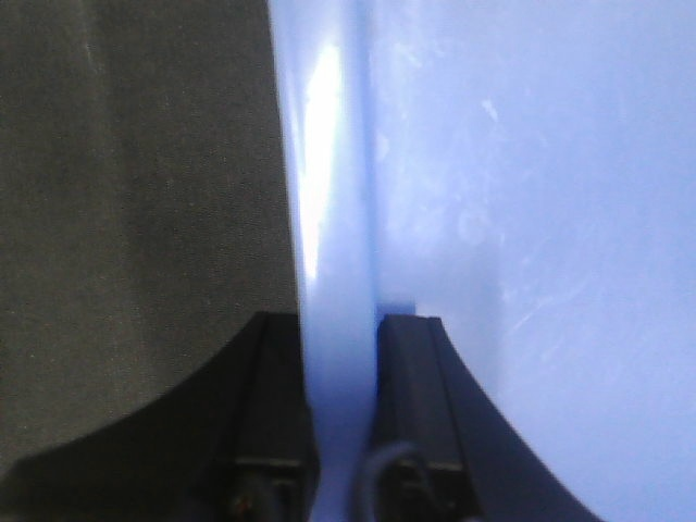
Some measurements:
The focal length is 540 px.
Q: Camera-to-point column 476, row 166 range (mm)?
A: 132mm or so.
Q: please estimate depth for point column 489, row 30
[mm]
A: 132mm, roughly.
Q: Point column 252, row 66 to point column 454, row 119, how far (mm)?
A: About 180mm apart.
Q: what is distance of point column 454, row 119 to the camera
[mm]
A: Roughly 130mm.
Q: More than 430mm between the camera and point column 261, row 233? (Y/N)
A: N
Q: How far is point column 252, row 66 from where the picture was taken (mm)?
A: Close to 283mm.
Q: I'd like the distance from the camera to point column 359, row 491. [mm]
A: Somewhere near 91mm.
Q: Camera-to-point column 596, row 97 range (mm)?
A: Somewhere near 132mm.
